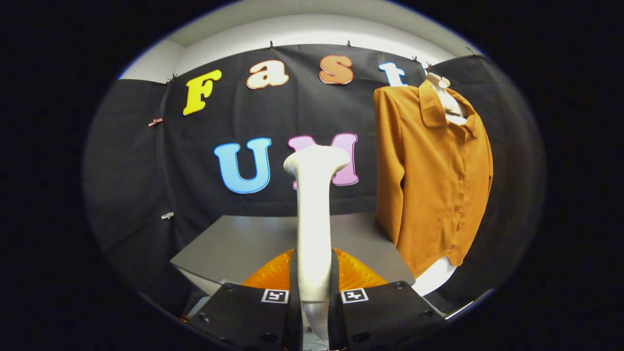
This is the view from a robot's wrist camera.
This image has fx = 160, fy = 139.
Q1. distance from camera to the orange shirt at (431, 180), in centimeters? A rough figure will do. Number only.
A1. 31

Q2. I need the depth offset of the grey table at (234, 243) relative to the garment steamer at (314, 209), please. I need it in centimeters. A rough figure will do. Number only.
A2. 21

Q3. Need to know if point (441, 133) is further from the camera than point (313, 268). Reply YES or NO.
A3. YES

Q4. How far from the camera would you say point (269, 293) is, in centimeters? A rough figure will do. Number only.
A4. 6

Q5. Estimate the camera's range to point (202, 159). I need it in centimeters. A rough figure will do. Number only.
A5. 71

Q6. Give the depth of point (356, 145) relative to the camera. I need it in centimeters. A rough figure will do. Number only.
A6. 82

